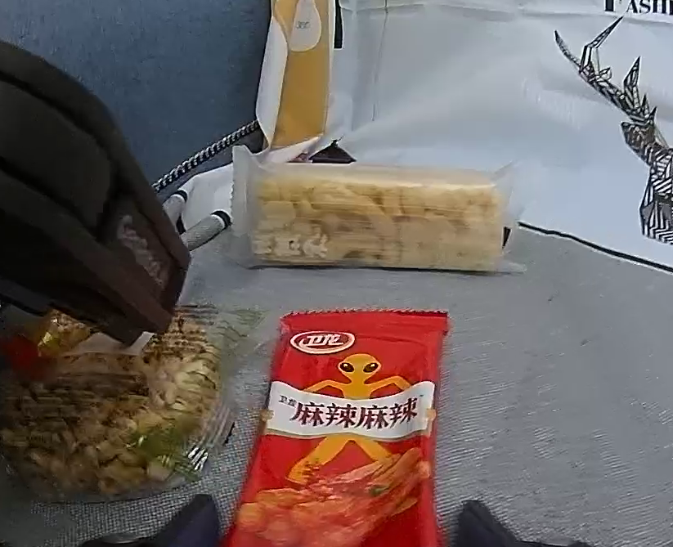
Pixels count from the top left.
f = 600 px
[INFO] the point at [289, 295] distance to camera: 26 centimeters
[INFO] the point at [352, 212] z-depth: 27 centimeters
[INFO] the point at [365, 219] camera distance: 27 centimeters
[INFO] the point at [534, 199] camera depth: 35 centimeters
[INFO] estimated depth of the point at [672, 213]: 34 centimeters
